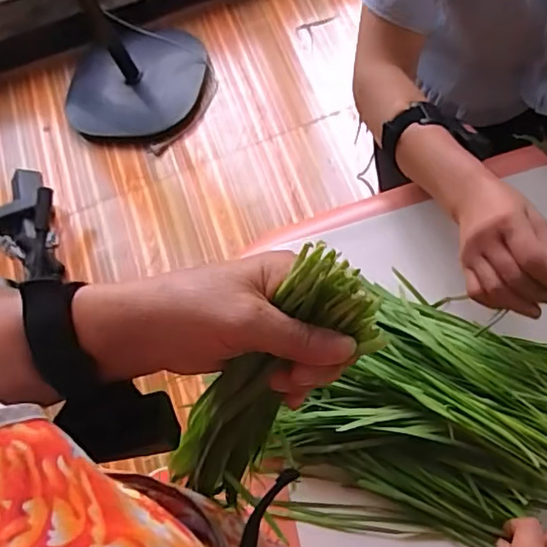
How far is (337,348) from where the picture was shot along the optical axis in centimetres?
28.8

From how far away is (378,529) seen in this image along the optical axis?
469 mm

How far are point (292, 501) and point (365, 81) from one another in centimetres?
43.5

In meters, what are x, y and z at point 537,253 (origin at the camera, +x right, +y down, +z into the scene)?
(0.201, -0.015, 0.403)

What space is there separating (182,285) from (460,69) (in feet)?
2.084

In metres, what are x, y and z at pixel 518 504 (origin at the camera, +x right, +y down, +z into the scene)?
(0.207, 0.196, 0.427)

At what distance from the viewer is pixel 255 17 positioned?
1.801m

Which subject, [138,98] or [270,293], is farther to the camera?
[138,98]

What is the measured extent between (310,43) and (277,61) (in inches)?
4.83

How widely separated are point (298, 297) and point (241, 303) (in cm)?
2.9

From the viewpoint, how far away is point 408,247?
608mm

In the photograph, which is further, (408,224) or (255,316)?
(408,224)

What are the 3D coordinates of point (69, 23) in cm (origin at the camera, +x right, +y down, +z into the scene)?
(-54.6, -69.0, 186.0)

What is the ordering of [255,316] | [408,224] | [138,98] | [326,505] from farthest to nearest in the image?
[138,98] → [408,224] → [326,505] → [255,316]

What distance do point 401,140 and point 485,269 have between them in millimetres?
186

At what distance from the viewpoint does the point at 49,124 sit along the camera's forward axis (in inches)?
72.84

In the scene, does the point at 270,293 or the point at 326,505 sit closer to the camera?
the point at 270,293

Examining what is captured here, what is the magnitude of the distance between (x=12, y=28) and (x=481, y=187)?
1.802 m

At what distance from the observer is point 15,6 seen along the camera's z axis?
1874 mm

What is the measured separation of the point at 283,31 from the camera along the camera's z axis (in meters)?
1.819

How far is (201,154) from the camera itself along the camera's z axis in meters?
1.730

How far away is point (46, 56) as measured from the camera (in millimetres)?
1931

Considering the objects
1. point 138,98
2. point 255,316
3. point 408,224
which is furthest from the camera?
point 138,98
